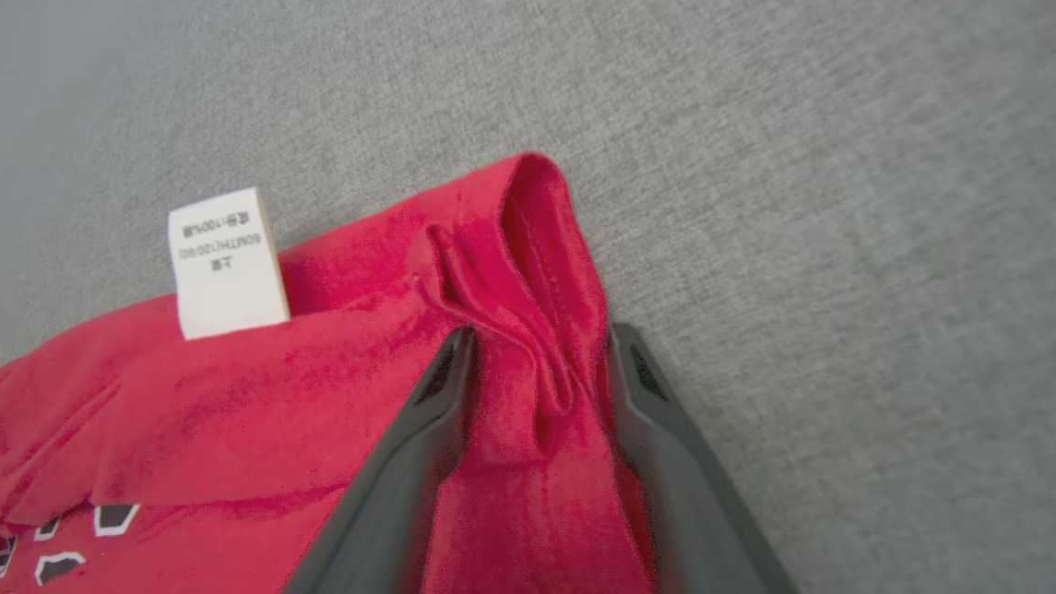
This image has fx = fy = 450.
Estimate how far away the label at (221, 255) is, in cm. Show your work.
Actual size: about 3.1 cm
Edges: (209, 198), (237, 330)
Size in the image = sqrt((237 - 209)^2 + (330 - 198)^2) = 135 px
Depth = focal length * actual size / size in the image = 450 * 3.1 / 135 = 10.3 cm
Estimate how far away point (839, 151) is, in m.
0.08
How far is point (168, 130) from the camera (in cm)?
17.4
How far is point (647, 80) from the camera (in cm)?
9.6
